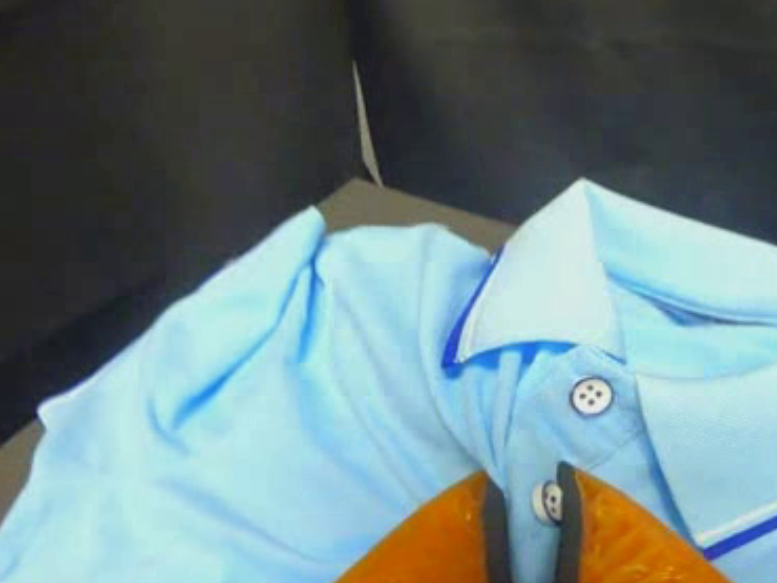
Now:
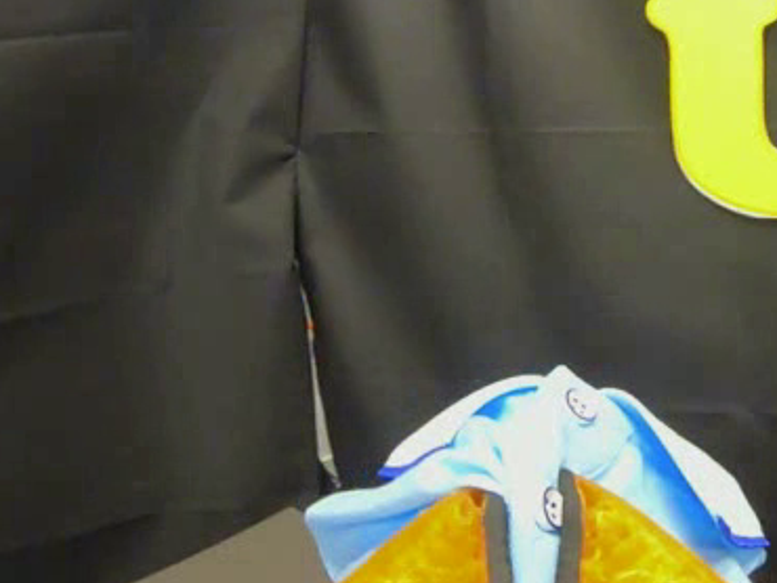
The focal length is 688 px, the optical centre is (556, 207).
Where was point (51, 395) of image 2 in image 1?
[16, 126]
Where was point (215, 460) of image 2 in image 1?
[238, 179]
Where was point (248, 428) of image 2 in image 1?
[271, 117]
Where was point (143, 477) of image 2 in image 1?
[148, 217]
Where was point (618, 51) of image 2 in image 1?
out of view
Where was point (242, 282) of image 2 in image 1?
out of view
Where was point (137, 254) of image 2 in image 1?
out of view
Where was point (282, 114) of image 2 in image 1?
out of view
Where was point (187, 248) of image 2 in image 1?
out of view
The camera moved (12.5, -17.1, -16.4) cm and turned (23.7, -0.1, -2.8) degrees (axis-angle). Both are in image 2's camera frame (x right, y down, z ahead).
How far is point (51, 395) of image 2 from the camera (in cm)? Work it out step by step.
Same point in image 1: (16, 126)
Lens distortion: too large to triangulate
Depth by eye: about 64.2 cm
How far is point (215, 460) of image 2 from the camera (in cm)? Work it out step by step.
Same point in image 1: (238, 179)
Lens distortion: too large to triangulate
Depth by eye: about 79.1 cm
